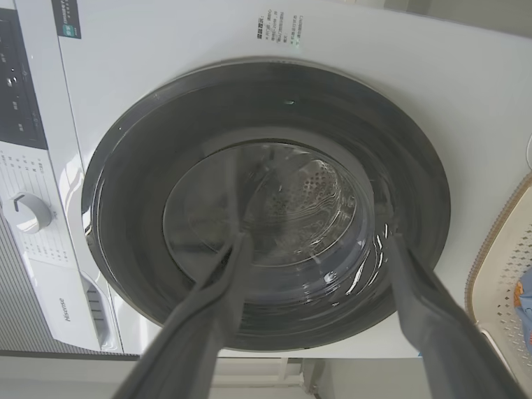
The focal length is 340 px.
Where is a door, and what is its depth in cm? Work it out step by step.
Position in the image: (128, 167)
Edges: (87, 195), (449, 215)
Apparent size = sqrt((449 - 87)**2 + (215 - 195)**2) = 363 px
Real size ~ 43.4 cm
Depth = focal length * real size / apparent size = 340 * 43.4 / 363 = 40.7 cm
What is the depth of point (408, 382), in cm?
92.7
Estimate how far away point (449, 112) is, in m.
0.417
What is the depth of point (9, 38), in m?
0.338
